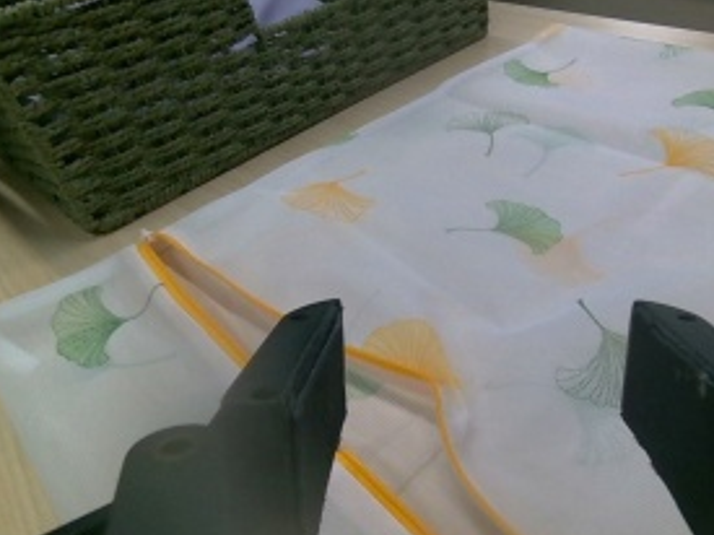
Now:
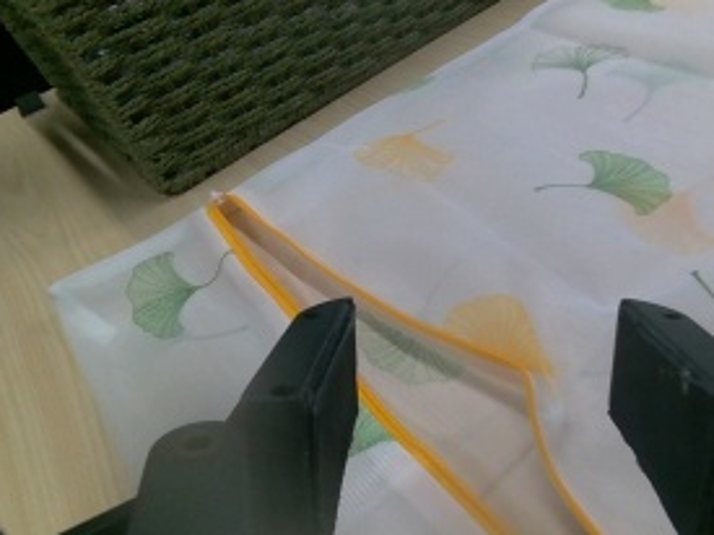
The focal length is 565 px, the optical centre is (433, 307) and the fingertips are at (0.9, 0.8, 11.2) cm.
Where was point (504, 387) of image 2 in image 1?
[416, 399]
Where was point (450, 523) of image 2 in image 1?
[368, 516]
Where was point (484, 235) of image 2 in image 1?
[400, 269]
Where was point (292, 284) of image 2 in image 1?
[220, 314]
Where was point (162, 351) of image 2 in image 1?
[87, 379]
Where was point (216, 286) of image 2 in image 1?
[145, 318]
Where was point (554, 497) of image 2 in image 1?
[461, 492]
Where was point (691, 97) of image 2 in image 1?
[580, 158]
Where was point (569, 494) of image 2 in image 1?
[476, 490]
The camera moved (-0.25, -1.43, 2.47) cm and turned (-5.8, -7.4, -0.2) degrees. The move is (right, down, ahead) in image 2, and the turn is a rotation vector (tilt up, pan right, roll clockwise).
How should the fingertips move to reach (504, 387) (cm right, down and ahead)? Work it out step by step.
Match in image 1: (416, 399)
Lens distortion: small
Corrected for the turn = (416, 399) rotated by (5.8, 7.4, 0.2) degrees = (489, 341)
Shift in y = 341 - 387 = -46 px
Pixels from centre = 341 - 307 = 34 px
Depth = (focal length · move down - pixels from centre · move ahead) / shift = (565 · (-1.43) - 34 · 2.47) / (-46) = (-807.95 - 83.98) / (-46) = -891.93 / (-46) = 19.4 cm
Right of the camera = (x - centre x) · depth / focal length = (504 - 433) · 19.4 / 565 = 2.4 cm
Down from the camera = (y - centre y) · depth / focal length = (387 - 307) · 19.4 / 565 = 2.7 cm
Offset = (right, down, depth) - fingertips = (2.4, 2.7, 19.4) - (0.9, 0.8, 11.2) = (1.5, 1.9, 8.2) cm
Is that point where the fingertips would close? no
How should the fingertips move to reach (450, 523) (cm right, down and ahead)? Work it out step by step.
Match in image 1: (368, 516)
Lens distortion: small
Corrected for the turn = (368, 516) rotated by (5.8, 7.4, 0.2) degrees = (442, 452)
Shift in y = 452 - 523 = -71 px
Pixels from centre = 452 - 307 = 145 px
Depth = (focal length · move down - pixels from centre · move ahead) / shift = (565 · (-1.43) - 145 · 2.47) / (-71) = (-807.95 - 358.15) / (-71) = -1166.1 / (-71) = 16.4 cm
Right of the camera = (x - centre x) · depth / focal length = (450 - 433) · 16.4 / 565 = 0.5 cm
Down from the camera = (y - centre y) · depth / focal length = (523 - 307) · 16.4 / 565 = 6.3 cm
Offset = (right, down, depth) - fingertips = (0.5, 6.3, 16.4) - (0.9, 0.8, 11.2) = (-0.4, 5.5, 5.2) cm
Is that point where the fingertips would close? no
